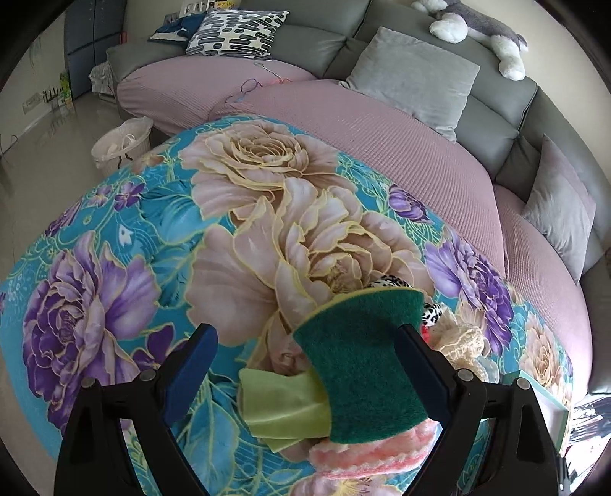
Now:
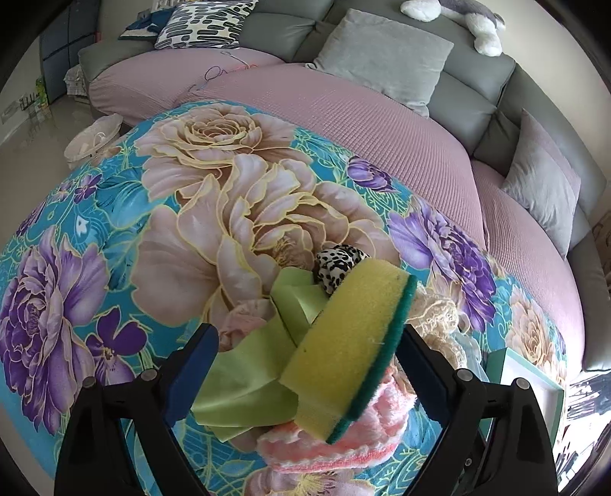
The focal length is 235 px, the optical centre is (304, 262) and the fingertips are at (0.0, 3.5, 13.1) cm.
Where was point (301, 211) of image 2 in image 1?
[350, 240]
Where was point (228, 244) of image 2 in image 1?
[285, 269]
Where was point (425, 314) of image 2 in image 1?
[459, 341]
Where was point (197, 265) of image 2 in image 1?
[255, 288]
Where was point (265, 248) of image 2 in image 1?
[320, 275]
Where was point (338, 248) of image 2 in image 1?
[386, 279]
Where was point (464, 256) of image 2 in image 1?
[488, 285]
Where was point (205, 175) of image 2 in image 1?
[257, 197]
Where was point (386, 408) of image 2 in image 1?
[421, 421]
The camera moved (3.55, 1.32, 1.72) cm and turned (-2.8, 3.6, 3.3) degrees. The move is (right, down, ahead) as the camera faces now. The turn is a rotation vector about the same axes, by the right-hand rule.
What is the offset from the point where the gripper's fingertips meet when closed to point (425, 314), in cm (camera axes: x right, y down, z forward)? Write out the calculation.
In image 1: (459, 341)
Lens distortion: too large to triangulate
Estimated depth ≈ 15.2 cm
Right of the camera ≈ 8.8 cm
Down from the camera ≈ 3.8 cm
Offset = (right, down, depth) - fingertips = (8.8, 3.8, 15.2) - (0.0, 3.5, 13.1) = (8.8, 0.3, 2.1) cm
Between the fingers? no
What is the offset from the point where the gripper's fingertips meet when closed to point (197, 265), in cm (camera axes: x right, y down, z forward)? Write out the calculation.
In image 1: (255, 288)
Lens distortion: too large to triangulate
Estimated depth ≈ 18.1 cm
Right of the camera ≈ -8.9 cm
Down from the camera ≈ 0.3 cm
Offset = (right, down, depth) - fingertips = (-8.9, 0.3, 18.1) - (0.0, 3.5, 13.1) = (-8.9, -3.2, 5.0) cm
Between the fingers? no
